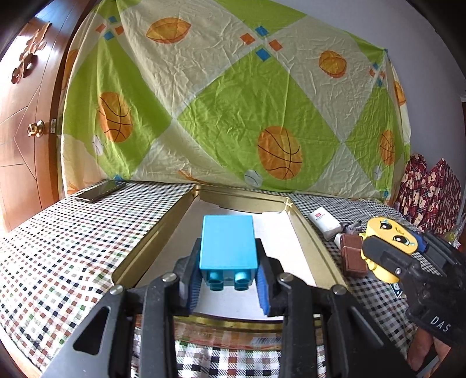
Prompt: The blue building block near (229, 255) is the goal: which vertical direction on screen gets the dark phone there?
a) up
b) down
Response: b) down

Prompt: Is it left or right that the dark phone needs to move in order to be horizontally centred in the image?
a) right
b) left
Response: a) right

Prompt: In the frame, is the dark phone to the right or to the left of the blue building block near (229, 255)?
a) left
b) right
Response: a) left

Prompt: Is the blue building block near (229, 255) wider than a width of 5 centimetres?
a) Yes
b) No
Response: b) No

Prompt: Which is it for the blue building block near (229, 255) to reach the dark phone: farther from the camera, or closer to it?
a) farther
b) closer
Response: a) farther

